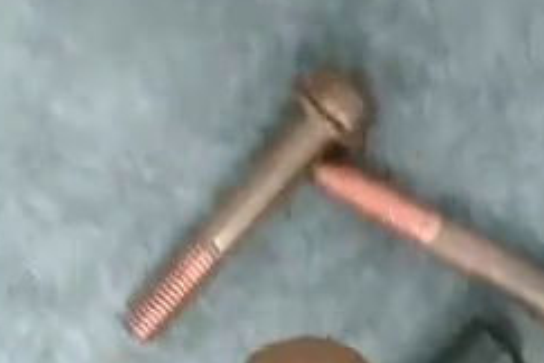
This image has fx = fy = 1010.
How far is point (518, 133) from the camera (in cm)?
21.0
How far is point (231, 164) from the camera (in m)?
0.209
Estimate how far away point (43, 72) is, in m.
0.201
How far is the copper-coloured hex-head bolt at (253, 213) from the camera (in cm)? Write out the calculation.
Physical span ~ 5.8 cm
Opposite edges: (183, 308), (353, 79)
Span in the image = sqrt((353 - 183)**2 + (308 - 79)**2) = 285 px
Distance from the camera = focal length * physical span / span in the image = 1010 * 5.8 / 285 = 20.6 cm
